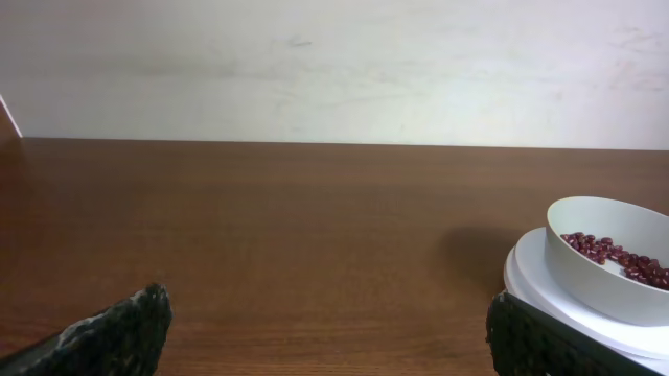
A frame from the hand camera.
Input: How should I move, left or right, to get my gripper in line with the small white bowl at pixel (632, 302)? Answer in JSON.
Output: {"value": "right"}
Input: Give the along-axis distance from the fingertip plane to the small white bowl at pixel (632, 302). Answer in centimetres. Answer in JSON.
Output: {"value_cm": 10.2}
